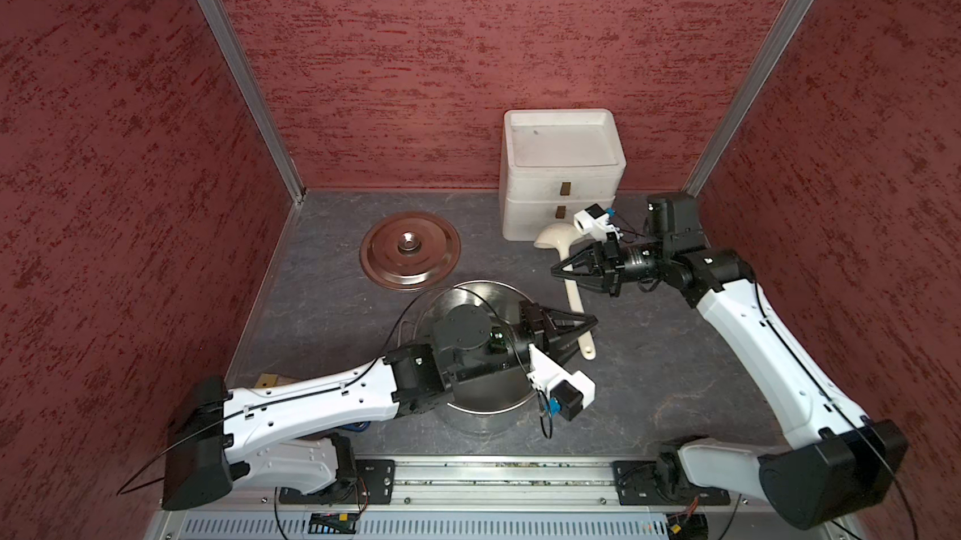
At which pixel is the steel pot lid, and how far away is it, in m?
(404, 251), 1.080 m
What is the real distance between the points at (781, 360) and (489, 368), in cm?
32.5
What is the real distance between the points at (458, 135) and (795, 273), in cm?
83.9
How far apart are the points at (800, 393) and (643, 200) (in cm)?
85.7
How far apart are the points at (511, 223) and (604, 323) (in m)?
0.335
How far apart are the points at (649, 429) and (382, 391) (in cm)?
60.5
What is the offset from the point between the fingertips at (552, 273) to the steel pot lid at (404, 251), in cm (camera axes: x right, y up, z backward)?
-30.8, 1.2, -43.3
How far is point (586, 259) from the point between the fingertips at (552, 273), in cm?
6.0
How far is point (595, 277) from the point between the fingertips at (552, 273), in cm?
6.9
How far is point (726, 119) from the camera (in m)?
1.049
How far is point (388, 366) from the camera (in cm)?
50.6
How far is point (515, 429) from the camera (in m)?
0.820
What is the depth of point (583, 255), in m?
0.636
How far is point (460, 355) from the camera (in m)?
0.474
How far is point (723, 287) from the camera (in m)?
0.504
